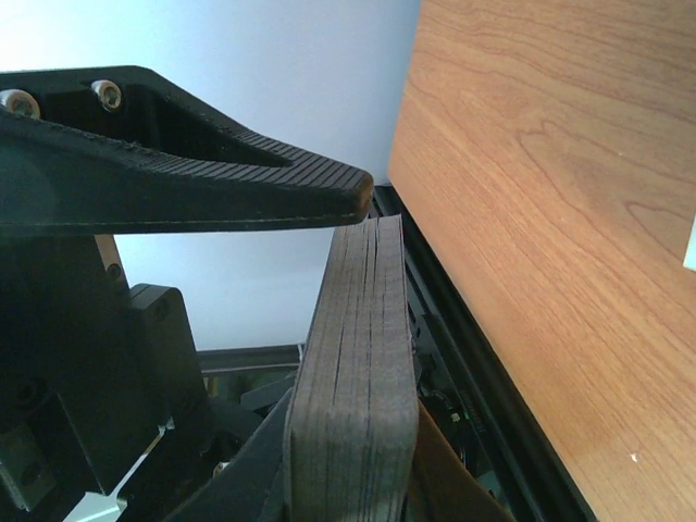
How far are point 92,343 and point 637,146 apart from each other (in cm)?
20.3

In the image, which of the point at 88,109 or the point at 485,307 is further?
the point at 485,307

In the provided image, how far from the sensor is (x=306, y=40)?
408 millimetres

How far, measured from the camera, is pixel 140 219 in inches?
2.69

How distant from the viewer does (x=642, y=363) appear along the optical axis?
16.5 centimetres

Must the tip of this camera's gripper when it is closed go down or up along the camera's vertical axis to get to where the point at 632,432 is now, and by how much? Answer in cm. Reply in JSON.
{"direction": "down", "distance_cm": 3.5}

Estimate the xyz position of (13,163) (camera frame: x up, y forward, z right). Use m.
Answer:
(0.015, 0.063, -0.050)

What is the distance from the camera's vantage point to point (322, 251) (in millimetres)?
570

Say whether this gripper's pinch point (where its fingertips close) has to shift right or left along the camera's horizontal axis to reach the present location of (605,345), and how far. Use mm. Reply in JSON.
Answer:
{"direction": "right", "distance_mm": 110}

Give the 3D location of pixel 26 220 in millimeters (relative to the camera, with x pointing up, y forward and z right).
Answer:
(6, 66, -51)

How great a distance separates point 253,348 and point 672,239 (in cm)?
59.7

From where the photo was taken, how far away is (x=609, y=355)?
0.180 meters

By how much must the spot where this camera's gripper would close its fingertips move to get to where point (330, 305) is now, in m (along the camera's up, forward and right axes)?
(0.026, -0.022, -0.004)

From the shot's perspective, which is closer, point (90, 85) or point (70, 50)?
point (90, 85)

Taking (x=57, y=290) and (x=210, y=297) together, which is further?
(x=210, y=297)

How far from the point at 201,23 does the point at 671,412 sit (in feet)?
1.433

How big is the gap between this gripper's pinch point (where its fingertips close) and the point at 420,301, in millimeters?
298

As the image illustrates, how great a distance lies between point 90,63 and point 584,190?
16.62 inches

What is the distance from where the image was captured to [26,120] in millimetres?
70

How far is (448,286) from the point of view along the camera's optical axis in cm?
33.4

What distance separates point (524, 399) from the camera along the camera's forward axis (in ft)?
0.774

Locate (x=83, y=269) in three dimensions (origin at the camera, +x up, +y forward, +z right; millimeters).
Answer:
(-2, 115, -72)

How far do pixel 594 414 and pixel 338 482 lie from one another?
0.180m

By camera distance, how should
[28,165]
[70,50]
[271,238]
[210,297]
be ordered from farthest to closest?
[210,297] → [271,238] → [70,50] → [28,165]

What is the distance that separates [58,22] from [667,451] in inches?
19.93

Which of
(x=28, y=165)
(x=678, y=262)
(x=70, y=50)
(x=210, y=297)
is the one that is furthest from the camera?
(x=210, y=297)

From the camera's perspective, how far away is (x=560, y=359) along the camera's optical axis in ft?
0.686
